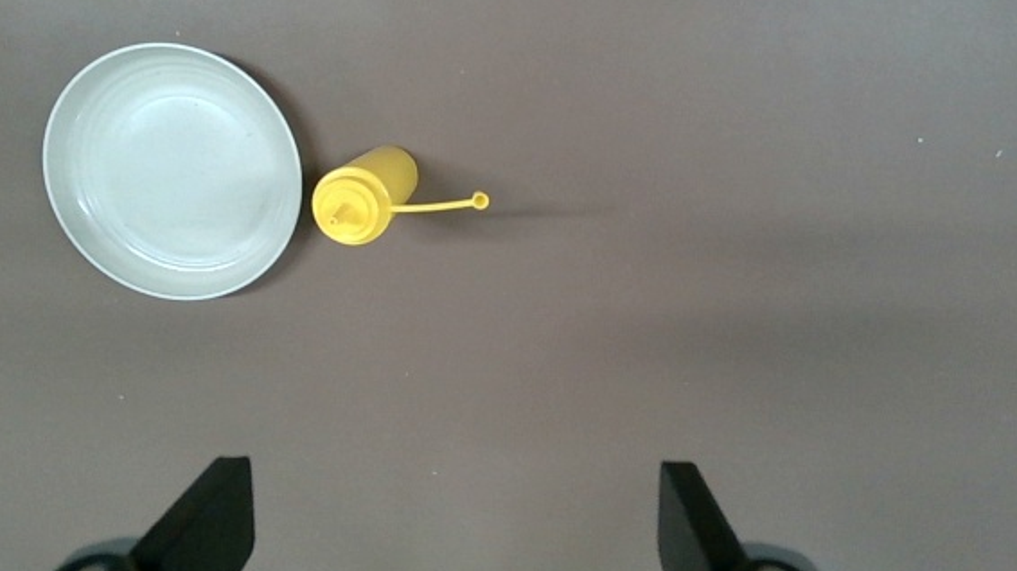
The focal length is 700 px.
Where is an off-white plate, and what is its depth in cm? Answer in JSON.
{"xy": [169, 149], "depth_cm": 54.0}
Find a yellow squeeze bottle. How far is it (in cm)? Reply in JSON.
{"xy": [356, 198], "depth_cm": 40.3}
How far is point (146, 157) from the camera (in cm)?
54.1
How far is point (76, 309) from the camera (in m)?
0.578
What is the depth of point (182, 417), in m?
0.599
